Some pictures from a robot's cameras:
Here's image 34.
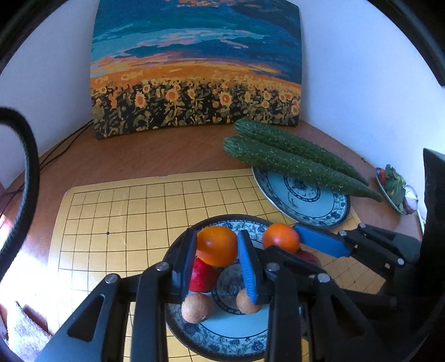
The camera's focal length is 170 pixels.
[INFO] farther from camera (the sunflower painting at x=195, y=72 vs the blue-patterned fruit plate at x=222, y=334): the sunflower painting
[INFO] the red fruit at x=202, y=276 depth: 12.1 cm
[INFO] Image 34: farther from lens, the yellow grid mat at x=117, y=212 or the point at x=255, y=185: the point at x=255, y=185
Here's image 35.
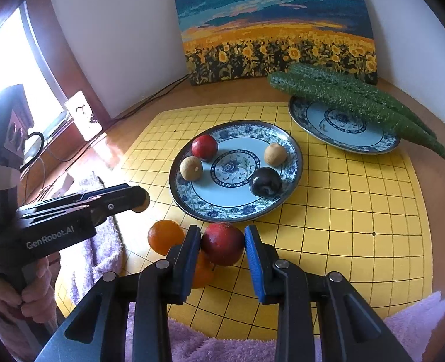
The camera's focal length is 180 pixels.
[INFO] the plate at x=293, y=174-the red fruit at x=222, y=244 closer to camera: the red fruit
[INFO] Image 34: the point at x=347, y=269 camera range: 15.6 cm
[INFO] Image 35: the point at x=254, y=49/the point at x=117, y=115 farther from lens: the point at x=117, y=115
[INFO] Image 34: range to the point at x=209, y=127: 33.5 cm
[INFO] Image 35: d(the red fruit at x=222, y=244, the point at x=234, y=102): 27.8 cm
